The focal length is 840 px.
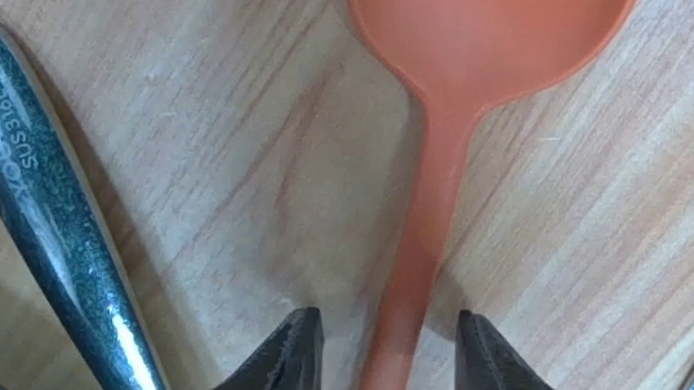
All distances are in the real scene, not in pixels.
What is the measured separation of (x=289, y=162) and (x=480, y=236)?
3.6 centimetres

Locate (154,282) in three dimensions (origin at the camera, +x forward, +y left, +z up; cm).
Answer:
(14.9, 3.4, -1.5)

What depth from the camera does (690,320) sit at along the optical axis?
5.99 inches

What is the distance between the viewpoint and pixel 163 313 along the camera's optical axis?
5.98 inches

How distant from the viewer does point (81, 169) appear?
13.8 centimetres

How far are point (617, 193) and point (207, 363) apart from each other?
0.263 ft

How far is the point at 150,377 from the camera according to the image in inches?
5.92

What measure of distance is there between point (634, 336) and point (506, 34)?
0.065 meters

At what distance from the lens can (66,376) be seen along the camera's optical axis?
0.158 m

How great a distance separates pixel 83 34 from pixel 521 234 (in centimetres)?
7.9

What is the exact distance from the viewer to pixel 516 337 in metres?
0.154

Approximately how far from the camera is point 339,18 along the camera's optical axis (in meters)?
0.130

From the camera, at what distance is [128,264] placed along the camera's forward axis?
14.8 cm

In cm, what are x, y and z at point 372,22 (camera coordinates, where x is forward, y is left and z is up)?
(12.5, -0.4, 2.5)

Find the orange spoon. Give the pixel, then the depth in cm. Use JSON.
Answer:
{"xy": [465, 3], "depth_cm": 12.4}
